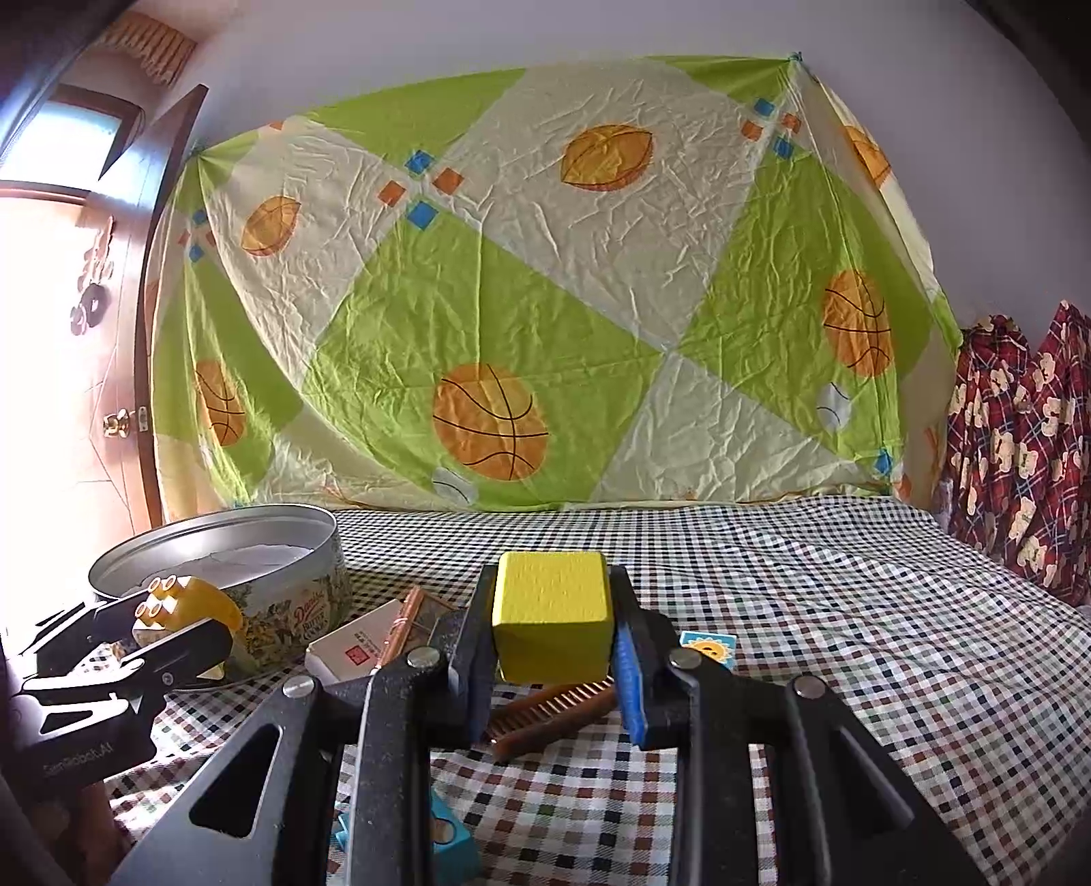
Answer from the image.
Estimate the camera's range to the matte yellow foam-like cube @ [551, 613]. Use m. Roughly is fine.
Its depth is about 0.09 metres.

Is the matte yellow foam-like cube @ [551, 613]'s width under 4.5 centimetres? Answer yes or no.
Yes

